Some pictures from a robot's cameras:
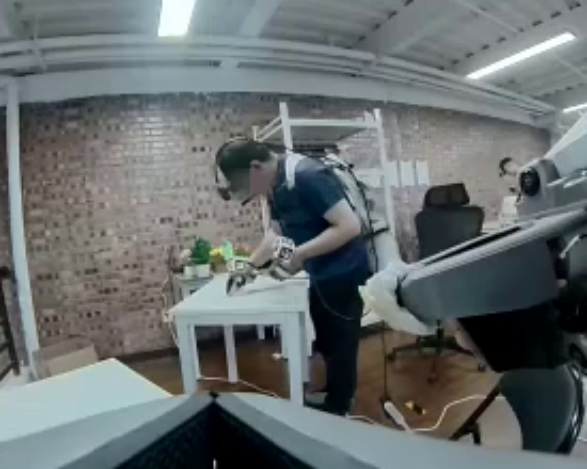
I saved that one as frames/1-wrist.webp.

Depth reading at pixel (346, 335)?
1.31 m
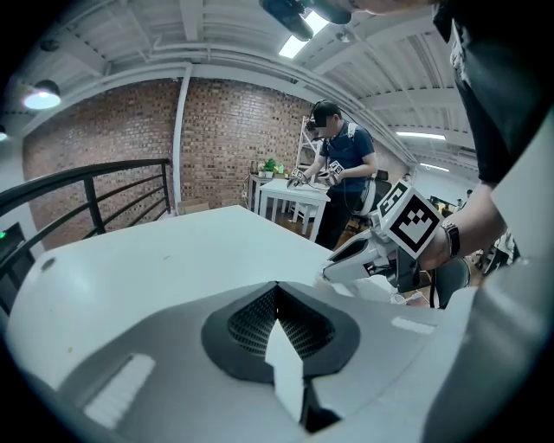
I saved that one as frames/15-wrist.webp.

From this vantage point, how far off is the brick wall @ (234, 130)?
1.92 m
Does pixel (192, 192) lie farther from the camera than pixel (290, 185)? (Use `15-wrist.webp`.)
yes
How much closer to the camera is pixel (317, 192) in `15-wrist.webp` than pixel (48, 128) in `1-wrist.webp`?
0.93 m
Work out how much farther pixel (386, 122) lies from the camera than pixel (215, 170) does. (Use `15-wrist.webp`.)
0.80 m
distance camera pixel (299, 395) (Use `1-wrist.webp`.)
1.37 m
